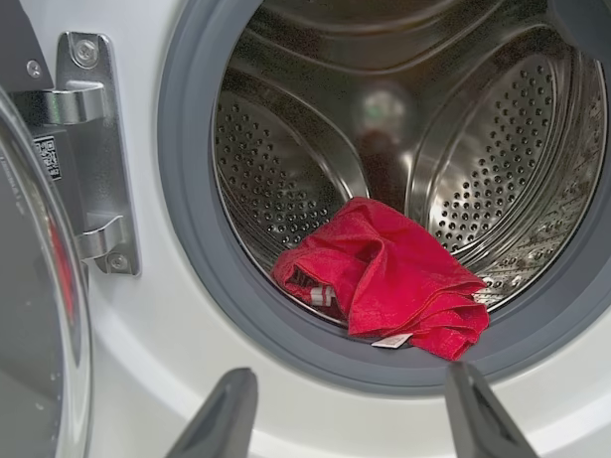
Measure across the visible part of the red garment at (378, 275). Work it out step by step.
True size ~ 17.8 cm
Endpoints: (314, 231), (475, 342)
Apparent size = sqrt((475 - 314)**2 + (342 - 231)**2) = 196 px
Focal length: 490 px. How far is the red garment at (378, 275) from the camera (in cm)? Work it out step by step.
Depth = focal length * true size / apparent size = 490 * 17.8 / 196 = 44.5 cm
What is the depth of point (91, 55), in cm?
26.1
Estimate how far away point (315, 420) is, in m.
0.397
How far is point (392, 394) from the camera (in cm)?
39.3
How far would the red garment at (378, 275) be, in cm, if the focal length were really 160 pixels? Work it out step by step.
Depth = focal length * true size / apparent size = 160 * 17.8 / 196 = 14.5 cm
